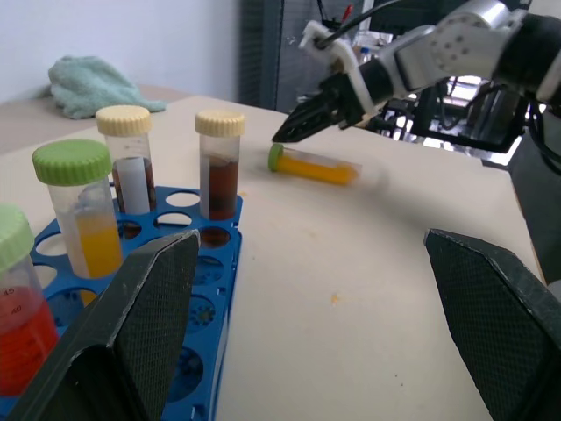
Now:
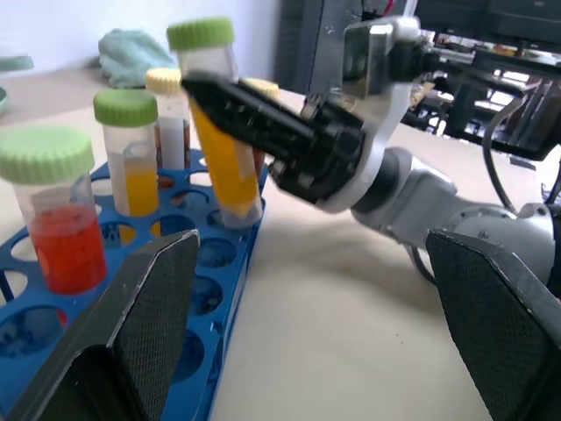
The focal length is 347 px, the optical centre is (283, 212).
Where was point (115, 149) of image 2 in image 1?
[64, 209]
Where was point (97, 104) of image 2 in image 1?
[37, 163]
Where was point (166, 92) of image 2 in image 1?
[120, 133]
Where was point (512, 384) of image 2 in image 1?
on the gripper
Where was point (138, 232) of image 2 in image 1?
hidden
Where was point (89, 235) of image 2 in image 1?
[36, 324]
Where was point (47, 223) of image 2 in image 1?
out of view
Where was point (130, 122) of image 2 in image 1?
[78, 178]
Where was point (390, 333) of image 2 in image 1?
[390, 375]
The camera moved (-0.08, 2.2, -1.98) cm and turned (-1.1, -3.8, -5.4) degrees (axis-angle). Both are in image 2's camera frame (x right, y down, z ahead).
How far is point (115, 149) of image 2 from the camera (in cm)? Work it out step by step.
In image 1: (64, 209)
Lens distortion: small
With the camera's turn undone = (64, 209) rotated by (1.1, 3.8, 5.4) degrees = (96, 184)
Parallax in y = 184 − 149 = 35 px
Pixels from centre = 184 − 212 = -28 px
Depth = (focal length × move down − pixels from centre × move ahead) / parallax = (347 × 2.2 − (-28) × (-1.98)) / 35 = (763.4 − 55.44) / 35 = 707.96 / 35 = 20.2 cm
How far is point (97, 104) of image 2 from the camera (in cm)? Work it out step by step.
In image 1: (37, 163)
Lens distortion: small
With the camera's turn undone = (37, 163) rotated by (1.1, 3.8, 5.4) degrees = (75, 137)
Parallax in y = 137 − 104 = 33 px
Pixels from centre = 137 − 212 = -75 px
Depth = (focal length × move down − pixels from centre × move ahead) / parallax = (347 × 2.2 − (-75) × (-1.98)) / 33 = (763.4 − 148.5) / 33 = 614.9 / 33 = 18.6 cm
